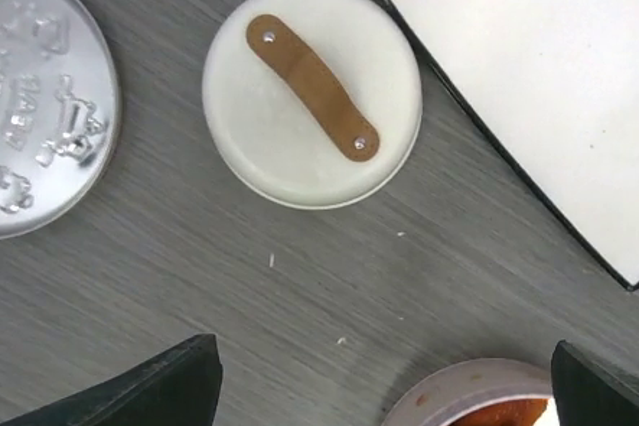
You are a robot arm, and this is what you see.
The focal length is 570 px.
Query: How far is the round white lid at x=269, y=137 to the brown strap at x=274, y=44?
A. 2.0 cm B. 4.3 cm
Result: B.
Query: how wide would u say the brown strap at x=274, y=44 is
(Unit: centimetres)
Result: 1.9 cm
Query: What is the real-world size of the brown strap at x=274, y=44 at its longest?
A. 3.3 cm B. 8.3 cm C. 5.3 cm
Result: B.
